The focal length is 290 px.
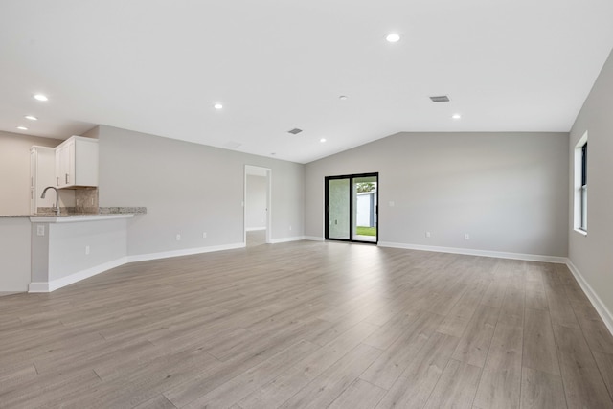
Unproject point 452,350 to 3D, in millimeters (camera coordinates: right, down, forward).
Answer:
(1115, 1111, 2248)

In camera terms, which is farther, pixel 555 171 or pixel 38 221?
pixel 555 171

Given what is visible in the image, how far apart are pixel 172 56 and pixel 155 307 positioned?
2774mm

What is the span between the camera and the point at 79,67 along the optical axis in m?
3.42

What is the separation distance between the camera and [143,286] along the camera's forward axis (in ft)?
12.9

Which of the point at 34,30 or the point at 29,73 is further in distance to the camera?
the point at 29,73

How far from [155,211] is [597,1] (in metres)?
6.70

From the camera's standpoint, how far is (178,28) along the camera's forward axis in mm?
2822

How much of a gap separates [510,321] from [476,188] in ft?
14.5

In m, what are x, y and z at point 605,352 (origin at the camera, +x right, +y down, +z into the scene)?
(2.30, 1.13, 2.26)

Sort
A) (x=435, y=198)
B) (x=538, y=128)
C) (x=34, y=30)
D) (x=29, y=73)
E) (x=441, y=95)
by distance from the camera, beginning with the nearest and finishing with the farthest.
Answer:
(x=34, y=30) → (x=29, y=73) → (x=441, y=95) → (x=538, y=128) → (x=435, y=198)

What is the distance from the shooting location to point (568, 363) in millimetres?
2072

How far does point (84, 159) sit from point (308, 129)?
13.9 ft

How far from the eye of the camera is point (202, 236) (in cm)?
687

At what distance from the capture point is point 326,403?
5.30 feet

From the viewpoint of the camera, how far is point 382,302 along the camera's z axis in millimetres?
3350

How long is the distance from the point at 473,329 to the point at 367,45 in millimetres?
3031

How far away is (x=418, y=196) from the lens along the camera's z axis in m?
7.36

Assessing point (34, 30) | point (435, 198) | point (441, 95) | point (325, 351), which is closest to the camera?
point (325, 351)

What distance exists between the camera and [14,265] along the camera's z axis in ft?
12.1

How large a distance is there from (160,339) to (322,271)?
2.91 m

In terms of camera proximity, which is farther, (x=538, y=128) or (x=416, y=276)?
(x=538, y=128)

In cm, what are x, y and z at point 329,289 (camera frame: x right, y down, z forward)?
(31, 111, 384)
